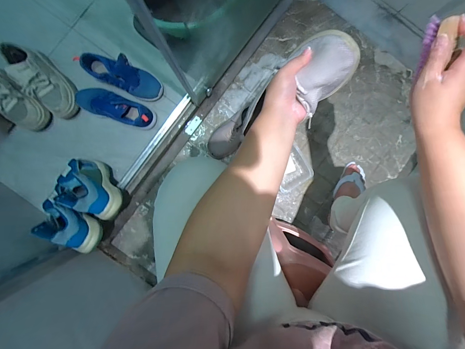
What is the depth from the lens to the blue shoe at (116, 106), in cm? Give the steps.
Edges: (76, 94), (155, 120)
Physical size parallel to the image plane ≈ 28.9 cm
Size in the image = √((155 - 76)² + (120 - 94)²) = 83 px
Focal length ≈ 240 px
Distance = focal length · physical size / size in the image = 240 · 28.9 / 83 = 83.6 cm
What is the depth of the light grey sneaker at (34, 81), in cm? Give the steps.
Edges: (1, 42), (77, 113)
Physical size parallel to the image plane ≈ 34.6 cm
Size in the image = √((77 - 1)² + (113 - 42)²) = 104 px
Distance = focal length · physical size / size in the image = 240 · 34.6 / 104 = 79.8 cm
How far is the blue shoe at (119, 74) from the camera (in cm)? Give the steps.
Edges: (76, 56), (163, 95)
Physical size parallel to the image plane ≈ 32.0 cm
Size in the image = √((163 - 76)² + (95 - 56)²) = 95 px
Distance = focal length · physical size / size in the image = 240 · 32.0 / 95 = 80.8 cm
